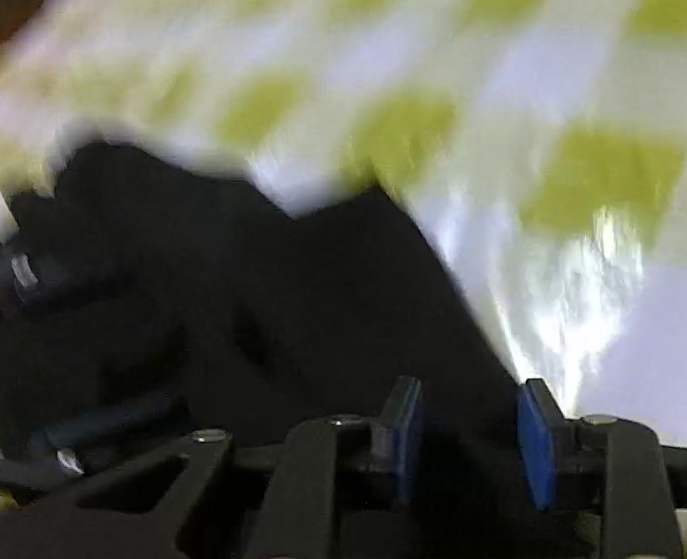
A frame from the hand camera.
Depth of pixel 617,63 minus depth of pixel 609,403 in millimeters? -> ~69 millimeters.
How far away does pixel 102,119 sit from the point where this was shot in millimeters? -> ~511 millimeters.
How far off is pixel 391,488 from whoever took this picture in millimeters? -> ~94 millimeters.
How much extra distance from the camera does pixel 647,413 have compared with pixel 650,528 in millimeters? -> ~112 millimeters.
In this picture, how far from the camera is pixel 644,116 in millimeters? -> ~229 millimeters.
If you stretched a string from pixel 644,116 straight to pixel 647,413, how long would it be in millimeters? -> ~128 millimeters.
